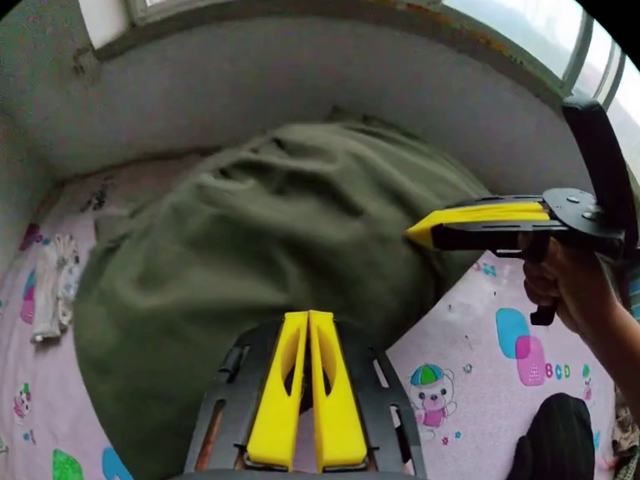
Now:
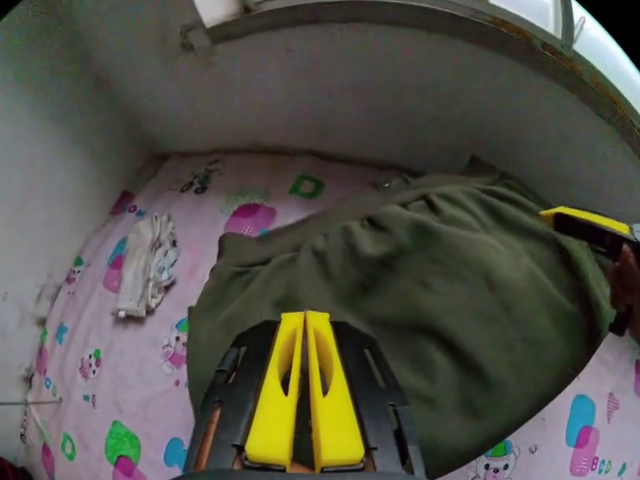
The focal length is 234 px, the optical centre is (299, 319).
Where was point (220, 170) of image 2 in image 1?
[114, 184]
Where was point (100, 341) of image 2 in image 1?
[26, 374]
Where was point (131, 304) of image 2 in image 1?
[45, 326]
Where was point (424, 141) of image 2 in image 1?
[295, 116]
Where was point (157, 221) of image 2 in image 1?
[60, 242]
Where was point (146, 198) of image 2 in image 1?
[50, 225]
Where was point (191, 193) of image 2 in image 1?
[90, 211]
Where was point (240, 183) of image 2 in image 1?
[133, 191]
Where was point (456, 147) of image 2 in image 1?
[327, 115]
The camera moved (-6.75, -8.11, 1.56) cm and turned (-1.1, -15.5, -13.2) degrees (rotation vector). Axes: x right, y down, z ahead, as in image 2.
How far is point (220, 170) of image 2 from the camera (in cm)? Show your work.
Match in image 1: (114, 184)
Lens distortion: too large to triangulate
Depth by eye ~ 67.6 cm
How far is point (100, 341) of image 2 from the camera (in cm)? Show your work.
Match in image 1: (26, 374)
Lens distortion: too large to triangulate
Depth by eye ~ 52.8 cm
